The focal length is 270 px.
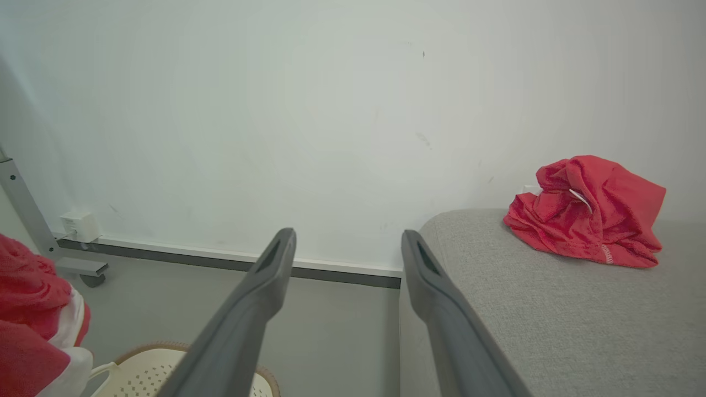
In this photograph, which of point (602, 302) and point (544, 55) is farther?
point (544, 55)

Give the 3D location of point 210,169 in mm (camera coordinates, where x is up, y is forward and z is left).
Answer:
(131, 697, 366)

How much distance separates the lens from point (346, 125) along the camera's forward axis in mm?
593

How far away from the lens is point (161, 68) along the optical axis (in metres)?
0.593

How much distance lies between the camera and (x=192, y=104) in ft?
2.044

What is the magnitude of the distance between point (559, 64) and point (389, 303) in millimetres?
654

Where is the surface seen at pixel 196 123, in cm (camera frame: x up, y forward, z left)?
(23.3, 64.4, 37.4)

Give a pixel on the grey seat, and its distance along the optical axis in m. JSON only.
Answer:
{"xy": [551, 309], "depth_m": 0.262}

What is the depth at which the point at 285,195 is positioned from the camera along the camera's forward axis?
27.54 inches

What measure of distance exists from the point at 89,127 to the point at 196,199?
0.341m

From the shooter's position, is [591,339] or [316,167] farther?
[316,167]

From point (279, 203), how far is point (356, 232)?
0.721 feet

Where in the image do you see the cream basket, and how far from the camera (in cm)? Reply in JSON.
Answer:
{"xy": [143, 369], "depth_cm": 44.7}

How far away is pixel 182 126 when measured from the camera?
653 millimetres

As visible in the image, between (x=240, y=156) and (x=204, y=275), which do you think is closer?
(x=240, y=156)

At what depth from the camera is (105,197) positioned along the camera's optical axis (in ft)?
2.624

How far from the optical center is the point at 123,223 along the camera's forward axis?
2.753 feet

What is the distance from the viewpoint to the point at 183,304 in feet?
2.394

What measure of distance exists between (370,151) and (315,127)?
5.37 inches
